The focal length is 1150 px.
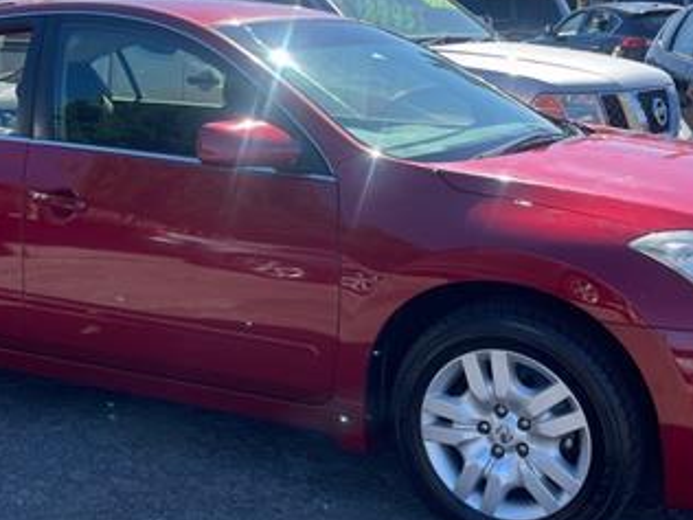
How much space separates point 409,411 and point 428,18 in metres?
5.22

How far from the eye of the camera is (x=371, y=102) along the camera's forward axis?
13.1ft

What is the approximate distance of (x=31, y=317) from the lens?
415 cm

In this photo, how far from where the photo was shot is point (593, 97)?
7.25 metres

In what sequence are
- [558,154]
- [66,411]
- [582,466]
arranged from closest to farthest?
[582,466]
[558,154]
[66,411]

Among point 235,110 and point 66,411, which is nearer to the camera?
point 235,110

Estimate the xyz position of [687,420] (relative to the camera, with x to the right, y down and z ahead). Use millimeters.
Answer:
(900, 422, 3097)

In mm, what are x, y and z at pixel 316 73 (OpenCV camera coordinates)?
(-102, -639, 3936)

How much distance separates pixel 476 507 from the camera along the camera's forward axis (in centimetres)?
341

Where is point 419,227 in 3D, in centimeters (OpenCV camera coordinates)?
(21, -10, 338)

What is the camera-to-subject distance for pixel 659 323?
307 centimetres

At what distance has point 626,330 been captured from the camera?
311 cm

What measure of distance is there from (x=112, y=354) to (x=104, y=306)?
173 millimetres

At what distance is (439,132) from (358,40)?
69 cm

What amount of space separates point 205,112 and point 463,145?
878 mm

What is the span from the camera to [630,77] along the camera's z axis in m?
7.49

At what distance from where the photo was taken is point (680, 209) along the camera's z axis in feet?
10.7

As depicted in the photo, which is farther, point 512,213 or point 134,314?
point 134,314

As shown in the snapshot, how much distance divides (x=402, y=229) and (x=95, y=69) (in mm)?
1436

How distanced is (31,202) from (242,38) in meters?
0.95

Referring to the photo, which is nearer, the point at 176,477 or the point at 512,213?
the point at 512,213

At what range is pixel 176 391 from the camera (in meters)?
3.91

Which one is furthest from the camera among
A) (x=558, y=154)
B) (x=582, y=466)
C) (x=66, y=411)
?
(x=66, y=411)
